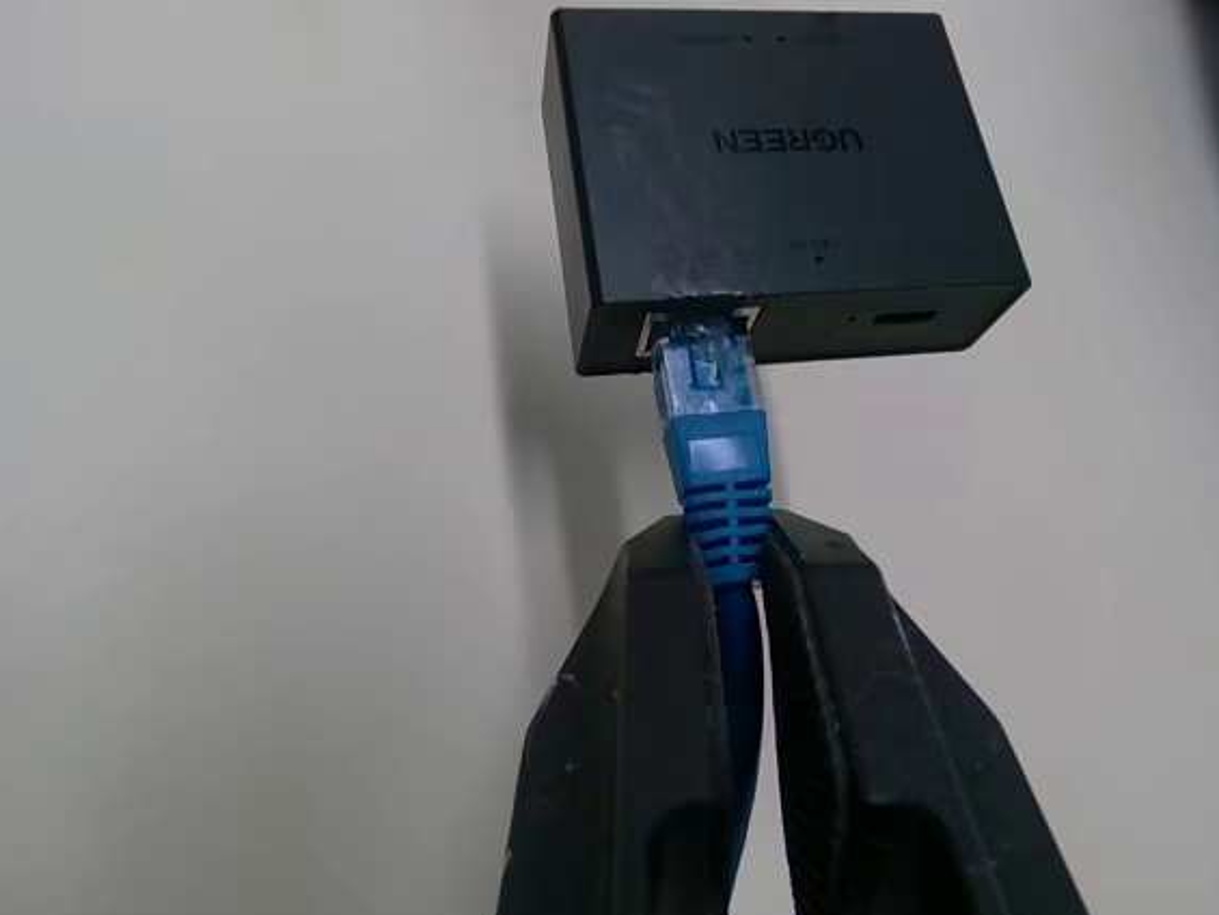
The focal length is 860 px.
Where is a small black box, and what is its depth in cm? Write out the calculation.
Position in the image: (779, 173)
Edge pixels: (774, 12), (798, 361)
Span in the image = sqrt((798 - 774)^2 + (361 - 12)^2) = 350 px
Actual span: about 4.6 cm
Distance from the camera = focal length * actual span / span in the image = 860 * 4.6 / 350 = 11.3 cm
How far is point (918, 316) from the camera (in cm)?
10.9
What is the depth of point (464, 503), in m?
0.154
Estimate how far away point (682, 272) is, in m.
0.098
